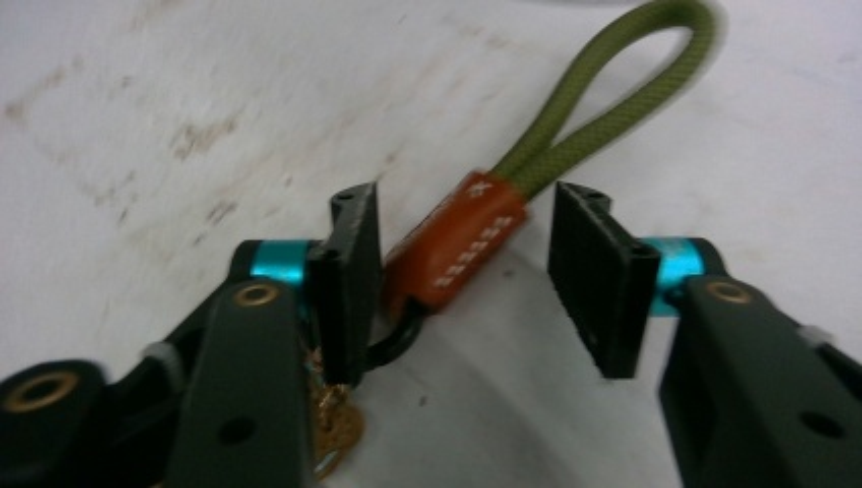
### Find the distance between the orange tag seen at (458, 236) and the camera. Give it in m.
approximately 0.101 m

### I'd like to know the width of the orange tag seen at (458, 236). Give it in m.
approximately 0.016 m

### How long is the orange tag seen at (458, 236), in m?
approximately 0.040 m

